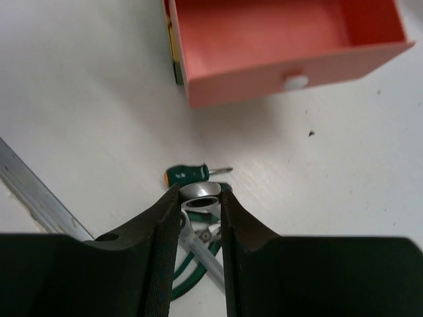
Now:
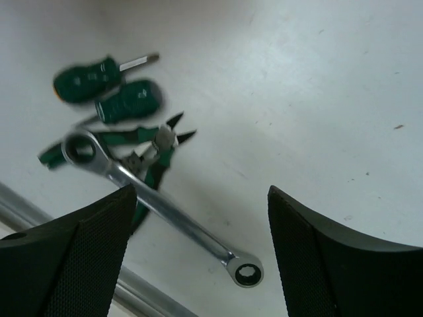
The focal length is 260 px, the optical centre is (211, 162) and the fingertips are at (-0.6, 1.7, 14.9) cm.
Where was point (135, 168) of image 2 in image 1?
[206, 240]
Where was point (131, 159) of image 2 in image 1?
[204, 233]
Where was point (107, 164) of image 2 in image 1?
[190, 233]
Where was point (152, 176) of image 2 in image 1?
[215, 247]
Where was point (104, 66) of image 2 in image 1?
[203, 170]
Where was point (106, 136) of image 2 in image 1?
[190, 214]
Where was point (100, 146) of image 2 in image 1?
[189, 221]
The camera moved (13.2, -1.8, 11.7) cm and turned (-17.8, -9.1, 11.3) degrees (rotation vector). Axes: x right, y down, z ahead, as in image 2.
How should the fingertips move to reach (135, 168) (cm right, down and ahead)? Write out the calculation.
Match in image 1: (206, 240)
Lens distortion: small
With the camera's turn undone = (206, 240) rotated by (17.8, 9.1, -11.3) degrees = (254, 153)
Shift in x = 254 − 135 = 119 px
Pixels from centre = 254 − 211 = 43 px
Depth = (focal length × move right − pixels from centre × move ahead) / shift = (260 × 13.2 − 43 × 11.7) / 119 = (3432 − 503.1) / 119 = 2928.9 / 119 = 24.6 cm
Right of the camera = (x − centre x) × depth / focal length = (135 − 211) × 24.6 / 260 = -7.2 cm
Down from the camera = (y − centre y) × depth / focal length = (168 − 162) × 24.6 / 260 = 0.6 cm
From the fingertips = (right, down, depth) − fingertips = (-7.2, 0.6, 24.6) − (-0.6, 1.7, 14.9) = (-6.6, -1.1, 9.7) cm
Between the fingers? no
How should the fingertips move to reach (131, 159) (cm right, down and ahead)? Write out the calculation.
Match in image 1: (204, 233)
Lens distortion: small
With the camera's turn undone = (204, 233) rotated by (17.8, 9.1, -11.3) degrees = (251, 147)
Shift in x = 251 − 131 = 120 px
Pixels from centre = 251 − 211 = 40 px
Depth = (focal length × move right − pixels from centre × move ahead) / shift = (260 × 13.2 − 40 × 11.7) / 120 = (3432 − 468) / 120 = 2964 / 120 = 24.7 cm
Right of the camera = (x − centre x) × depth / focal length = (131 − 211) × 24.7 / 260 = -7.6 cm
Down from the camera = (y − centre y) × depth / focal length = (159 − 162) × 24.7 / 260 = -0.3 cm
From the fingertips = (right, down, depth) − fingertips = (-7.6, -0.3, 24.7) − (-0.6, 1.7, 14.9) = (-7.0, -2.0, 9.8) cm
Between the fingers? no
